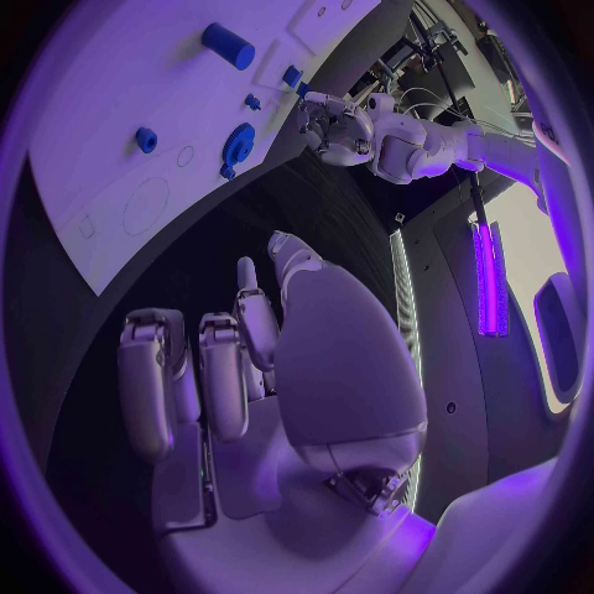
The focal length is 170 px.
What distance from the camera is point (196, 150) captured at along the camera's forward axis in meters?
0.145

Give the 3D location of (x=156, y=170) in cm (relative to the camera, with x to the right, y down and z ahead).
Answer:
(-13.2, -9.8, 11.2)

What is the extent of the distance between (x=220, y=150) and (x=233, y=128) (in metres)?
0.030

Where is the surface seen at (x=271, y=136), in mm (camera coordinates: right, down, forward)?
(-42, -258, 277)

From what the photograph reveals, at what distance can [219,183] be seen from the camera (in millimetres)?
238

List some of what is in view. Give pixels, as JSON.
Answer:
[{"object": "board", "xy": [111, 124]}, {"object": "blue cylinder", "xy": [228, 46]}]

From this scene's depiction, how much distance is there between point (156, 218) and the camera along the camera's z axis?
15.2 centimetres

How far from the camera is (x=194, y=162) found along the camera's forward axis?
0.157 meters

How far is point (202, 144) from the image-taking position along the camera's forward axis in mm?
147

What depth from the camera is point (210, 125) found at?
0.138 m

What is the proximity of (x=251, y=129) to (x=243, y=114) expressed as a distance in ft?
0.084

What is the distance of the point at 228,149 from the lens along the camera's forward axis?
185mm

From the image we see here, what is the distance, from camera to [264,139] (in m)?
0.261
